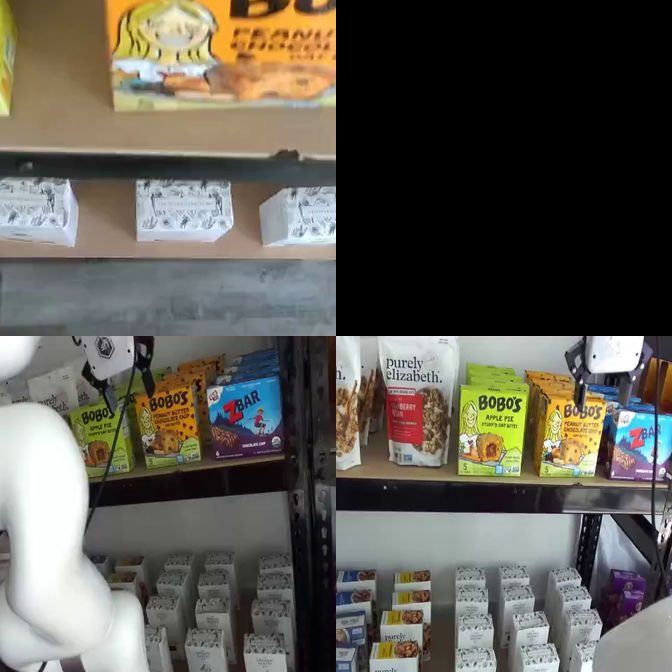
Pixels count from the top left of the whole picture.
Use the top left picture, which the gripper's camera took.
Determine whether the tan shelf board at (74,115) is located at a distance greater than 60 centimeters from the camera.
No
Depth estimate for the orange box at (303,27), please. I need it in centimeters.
24.1 centimeters
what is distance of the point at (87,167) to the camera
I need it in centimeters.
36.4 centimeters
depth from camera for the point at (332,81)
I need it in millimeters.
301 millimeters
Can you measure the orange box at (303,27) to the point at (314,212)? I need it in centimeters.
61.5 centimeters
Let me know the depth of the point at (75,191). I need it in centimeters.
100.8 centimeters
